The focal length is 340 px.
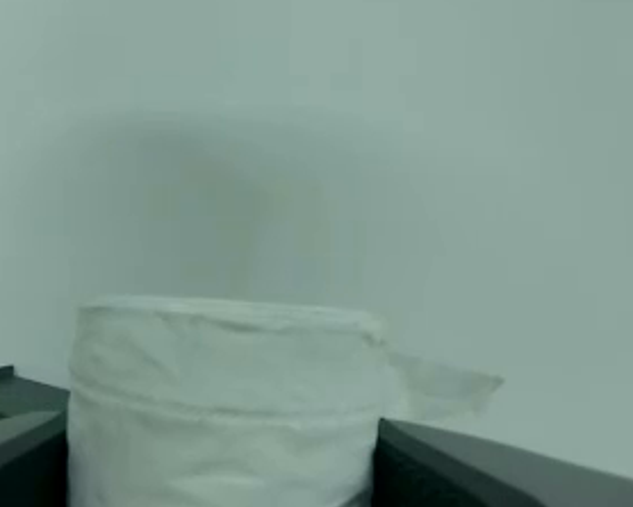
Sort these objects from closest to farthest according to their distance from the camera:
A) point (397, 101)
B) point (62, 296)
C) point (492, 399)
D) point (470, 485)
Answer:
1. point (470, 485)
2. point (62, 296)
3. point (492, 399)
4. point (397, 101)

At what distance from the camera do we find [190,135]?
10.37 inches

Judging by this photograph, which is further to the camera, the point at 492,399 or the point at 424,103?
the point at 424,103

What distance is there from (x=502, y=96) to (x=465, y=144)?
78 mm

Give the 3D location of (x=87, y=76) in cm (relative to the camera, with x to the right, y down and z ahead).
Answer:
(-21.2, -17.7, 25.8)

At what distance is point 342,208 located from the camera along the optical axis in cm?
27.2

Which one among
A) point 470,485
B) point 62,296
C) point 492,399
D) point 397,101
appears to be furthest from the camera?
point 397,101

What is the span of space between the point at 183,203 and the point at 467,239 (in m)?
0.23

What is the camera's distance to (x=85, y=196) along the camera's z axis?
0.24 metres

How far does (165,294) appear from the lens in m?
0.24

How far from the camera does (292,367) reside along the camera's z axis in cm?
6.2

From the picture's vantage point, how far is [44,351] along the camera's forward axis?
8.53 inches

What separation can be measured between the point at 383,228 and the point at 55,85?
337mm

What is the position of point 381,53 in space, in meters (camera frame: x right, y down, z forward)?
(0.068, -0.186, 0.304)

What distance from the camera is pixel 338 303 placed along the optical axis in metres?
0.26

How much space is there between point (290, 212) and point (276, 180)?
0.03 metres

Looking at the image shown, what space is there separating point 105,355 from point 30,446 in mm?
25

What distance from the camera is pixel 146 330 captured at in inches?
2.24

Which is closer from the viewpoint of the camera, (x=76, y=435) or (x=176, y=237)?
(x=76, y=435)

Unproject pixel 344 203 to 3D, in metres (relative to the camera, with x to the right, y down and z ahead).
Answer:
(0.023, -0.039, 0.273)

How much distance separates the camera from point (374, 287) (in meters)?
0.27

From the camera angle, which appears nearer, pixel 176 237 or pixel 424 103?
pixel 176 237

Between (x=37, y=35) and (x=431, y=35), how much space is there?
16.70 inches
